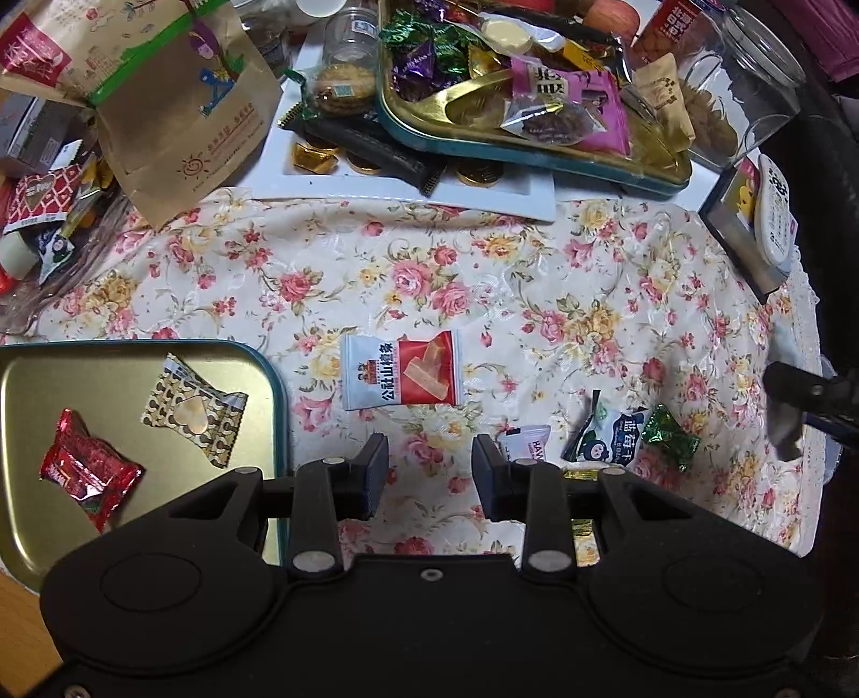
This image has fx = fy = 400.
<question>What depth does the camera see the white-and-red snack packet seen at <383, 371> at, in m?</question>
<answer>Looks like 0.250 m.</answer>
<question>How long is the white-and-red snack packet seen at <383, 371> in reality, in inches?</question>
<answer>Roughly 3.0 in at its longest.</answer>
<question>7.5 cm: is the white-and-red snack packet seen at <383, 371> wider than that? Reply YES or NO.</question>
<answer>NO</answer>
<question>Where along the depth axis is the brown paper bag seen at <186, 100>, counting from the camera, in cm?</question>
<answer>Depth: 19.7 cm.</answer>
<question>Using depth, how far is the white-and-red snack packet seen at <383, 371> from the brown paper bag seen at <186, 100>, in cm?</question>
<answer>It's about 23.8 cm.</answer>
